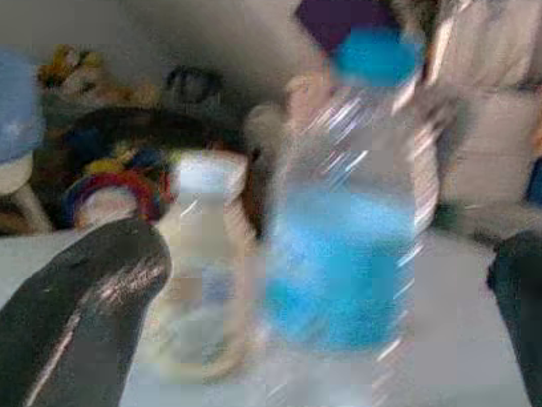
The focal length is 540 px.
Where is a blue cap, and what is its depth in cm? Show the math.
Position in the image: (373, 56)
Edge pixels: (334, 57), (421, 57)
Span in pixels = 421 - 334 = 87 px
Real span ≈ 3.5 cm
Depth = focal length × real span / span in pixels = 540 × 3.5 / 87 = 21.7 cm
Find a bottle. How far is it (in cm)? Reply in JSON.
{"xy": [342, 241], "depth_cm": 20.7}
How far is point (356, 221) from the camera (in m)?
0.206
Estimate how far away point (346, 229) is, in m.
0.207
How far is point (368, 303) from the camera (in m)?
0.215
